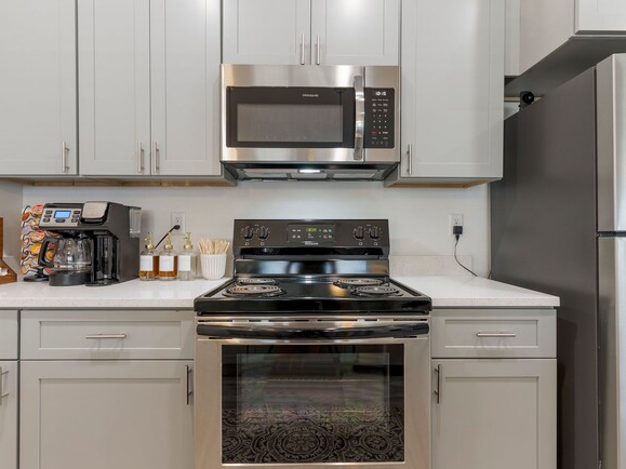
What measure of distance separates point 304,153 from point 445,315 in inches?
34.3

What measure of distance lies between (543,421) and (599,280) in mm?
555

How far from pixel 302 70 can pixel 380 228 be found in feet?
2.70

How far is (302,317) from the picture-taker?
1356mm

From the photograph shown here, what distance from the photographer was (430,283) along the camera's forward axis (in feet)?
5.89

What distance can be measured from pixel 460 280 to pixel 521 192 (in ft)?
1.60

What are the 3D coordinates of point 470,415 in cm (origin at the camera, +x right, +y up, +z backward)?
(58, -67, -145)

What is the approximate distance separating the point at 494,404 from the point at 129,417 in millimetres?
1325

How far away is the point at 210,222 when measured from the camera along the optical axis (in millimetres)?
2070

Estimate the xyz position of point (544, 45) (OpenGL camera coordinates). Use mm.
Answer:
(962, 784, -1637)

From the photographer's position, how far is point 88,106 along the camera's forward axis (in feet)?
5.63

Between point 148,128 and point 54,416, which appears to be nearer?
point 54,416

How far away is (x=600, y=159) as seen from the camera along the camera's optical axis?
129cm

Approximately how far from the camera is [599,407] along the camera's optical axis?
4.31ft

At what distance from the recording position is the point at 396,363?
136 centimetres

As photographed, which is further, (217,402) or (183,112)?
(183,112)

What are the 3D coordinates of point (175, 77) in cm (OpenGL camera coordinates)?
(-60, 69, -172)

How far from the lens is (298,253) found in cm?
194

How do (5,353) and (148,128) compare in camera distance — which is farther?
(148,128)

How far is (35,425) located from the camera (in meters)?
1.40

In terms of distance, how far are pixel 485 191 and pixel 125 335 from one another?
6.04 feet
